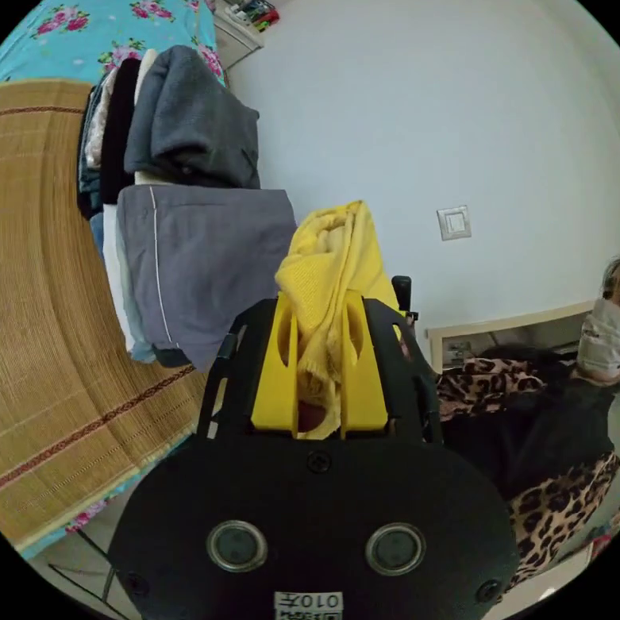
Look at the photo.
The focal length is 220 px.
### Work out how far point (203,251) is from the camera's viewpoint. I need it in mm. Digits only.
309

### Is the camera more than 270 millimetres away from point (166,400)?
yep

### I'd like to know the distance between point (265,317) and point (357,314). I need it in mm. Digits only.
42

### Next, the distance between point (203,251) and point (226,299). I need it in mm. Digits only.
85

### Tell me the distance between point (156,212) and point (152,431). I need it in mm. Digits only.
437

